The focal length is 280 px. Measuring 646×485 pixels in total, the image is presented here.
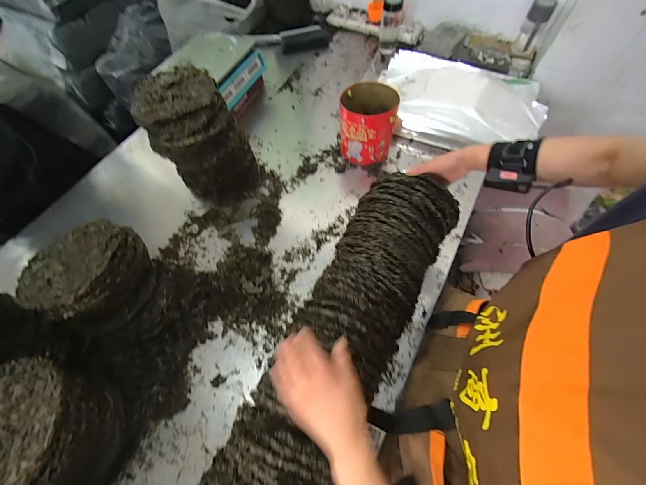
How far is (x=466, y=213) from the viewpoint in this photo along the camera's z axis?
0.85 m

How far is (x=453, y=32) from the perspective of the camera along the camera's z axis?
1.20 meters

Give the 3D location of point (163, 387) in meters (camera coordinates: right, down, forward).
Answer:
(-0.353, 0.320, 0.625)

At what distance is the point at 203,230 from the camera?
2.780 ft

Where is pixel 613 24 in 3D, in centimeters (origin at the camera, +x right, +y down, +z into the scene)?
(93.7, -70.2, 91.3)

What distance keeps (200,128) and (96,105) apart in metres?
1.44

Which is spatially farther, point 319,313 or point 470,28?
point 470,28

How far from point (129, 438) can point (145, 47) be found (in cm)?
178.3

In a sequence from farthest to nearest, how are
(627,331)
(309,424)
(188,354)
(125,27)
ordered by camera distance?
(125,27) → (188,354) → (309,424) → (627,331)

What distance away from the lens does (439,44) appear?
4.012 ft

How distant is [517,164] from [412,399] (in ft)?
1.49

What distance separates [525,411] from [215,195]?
87.6 centimetres

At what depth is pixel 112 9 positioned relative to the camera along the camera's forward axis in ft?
4.79

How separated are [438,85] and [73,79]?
5.695ft

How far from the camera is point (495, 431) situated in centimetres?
23.5

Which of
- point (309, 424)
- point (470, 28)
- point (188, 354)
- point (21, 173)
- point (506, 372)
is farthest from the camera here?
point (470, 28)

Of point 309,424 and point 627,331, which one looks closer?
point 627,331

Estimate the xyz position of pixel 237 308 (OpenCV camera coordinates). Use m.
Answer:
(-0.217, 0.167, 0.721)

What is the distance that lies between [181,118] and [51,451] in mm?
653

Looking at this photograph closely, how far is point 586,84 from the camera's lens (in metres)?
1.02

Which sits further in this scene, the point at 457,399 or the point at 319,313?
the point at 319,313

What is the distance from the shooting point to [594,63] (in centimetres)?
98.7

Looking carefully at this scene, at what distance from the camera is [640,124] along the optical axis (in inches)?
39.57
